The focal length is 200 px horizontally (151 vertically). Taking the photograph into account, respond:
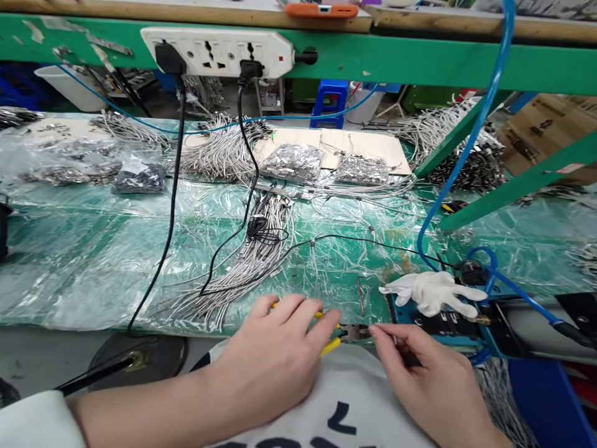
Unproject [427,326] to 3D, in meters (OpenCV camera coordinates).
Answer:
(0.293, 0.308, 0.434)

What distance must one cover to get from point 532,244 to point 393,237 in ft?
1.614

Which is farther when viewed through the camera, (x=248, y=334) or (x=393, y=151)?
(x=393, y=151)

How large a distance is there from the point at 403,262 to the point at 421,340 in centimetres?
43.2

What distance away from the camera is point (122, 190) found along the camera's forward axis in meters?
0.698

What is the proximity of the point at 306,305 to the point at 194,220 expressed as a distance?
0.587m

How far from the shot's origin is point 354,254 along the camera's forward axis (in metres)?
0.579

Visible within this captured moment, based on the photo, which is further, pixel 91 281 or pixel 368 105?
pixel 368 105

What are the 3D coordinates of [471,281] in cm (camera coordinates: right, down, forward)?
(31.3, 13.8, 34.7)

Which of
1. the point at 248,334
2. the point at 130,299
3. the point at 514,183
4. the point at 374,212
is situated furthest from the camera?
the point at 374,212

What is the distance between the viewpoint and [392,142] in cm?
95.4

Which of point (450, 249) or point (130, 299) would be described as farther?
point (450, 249)

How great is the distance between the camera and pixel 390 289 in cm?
42.7

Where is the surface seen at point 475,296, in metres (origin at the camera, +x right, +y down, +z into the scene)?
(0.271, 0.147, 0.293)

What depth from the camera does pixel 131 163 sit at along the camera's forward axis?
700mm

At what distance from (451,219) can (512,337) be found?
1.507 feet

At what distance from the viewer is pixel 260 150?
34.80 inches

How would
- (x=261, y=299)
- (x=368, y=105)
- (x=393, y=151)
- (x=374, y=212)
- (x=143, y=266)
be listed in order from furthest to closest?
(x=368, y=105)
(x=393, y=151)
(x=374, y=212)
(x=143, y=266)
(x=261, y=299)

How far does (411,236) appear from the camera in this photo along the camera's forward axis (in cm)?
62.8

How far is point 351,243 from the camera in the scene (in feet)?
1.987

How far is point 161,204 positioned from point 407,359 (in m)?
0.825

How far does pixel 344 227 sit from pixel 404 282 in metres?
0.274

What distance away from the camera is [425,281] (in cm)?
37.9
